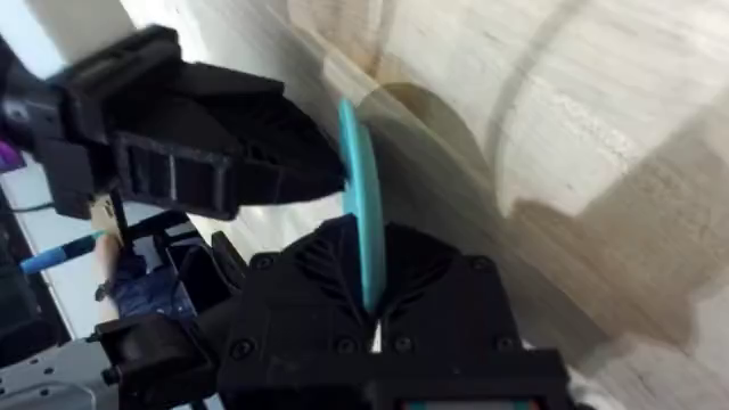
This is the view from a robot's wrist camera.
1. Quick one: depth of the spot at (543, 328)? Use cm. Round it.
18
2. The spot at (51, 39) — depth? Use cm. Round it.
17
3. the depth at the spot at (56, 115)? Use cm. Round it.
16
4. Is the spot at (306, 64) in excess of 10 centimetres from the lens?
Yes
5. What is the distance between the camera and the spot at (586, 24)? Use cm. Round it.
12
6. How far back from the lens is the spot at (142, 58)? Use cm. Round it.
19
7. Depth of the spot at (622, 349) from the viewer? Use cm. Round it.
15
